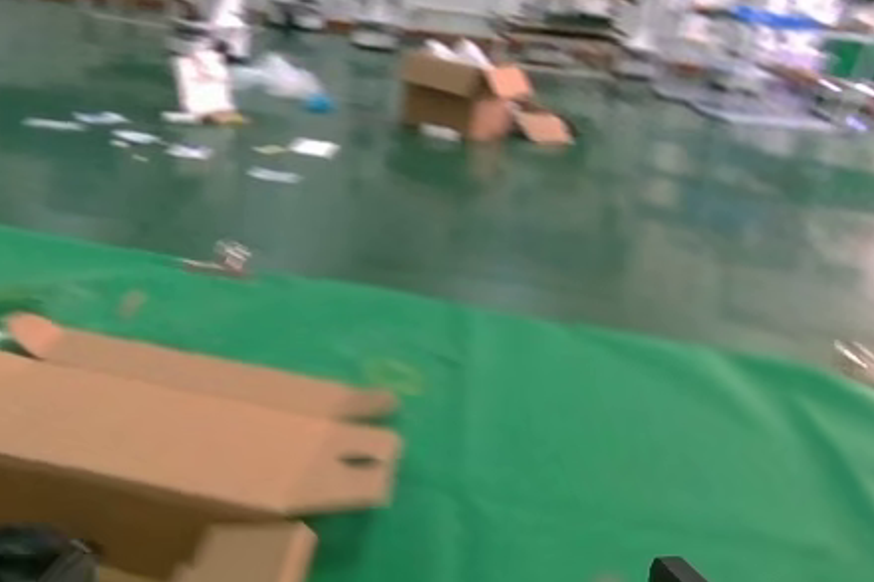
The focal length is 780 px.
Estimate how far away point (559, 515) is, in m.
0.480
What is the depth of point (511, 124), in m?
4.282
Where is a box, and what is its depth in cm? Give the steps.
Pixel: (455, 96)
Endpoints: (403, 87), (508, 106)
Span in pixels = sqrt((508 - 403)^2 + (106 - 87)^2) = 107 px
True span: about 57.0 cm
Distance = focal length * true span / span in pixels = 780 * 57.0 / 107 = 415.5 cm
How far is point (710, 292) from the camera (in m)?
2.726
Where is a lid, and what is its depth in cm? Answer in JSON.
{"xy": [191, 445], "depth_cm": 45.7}
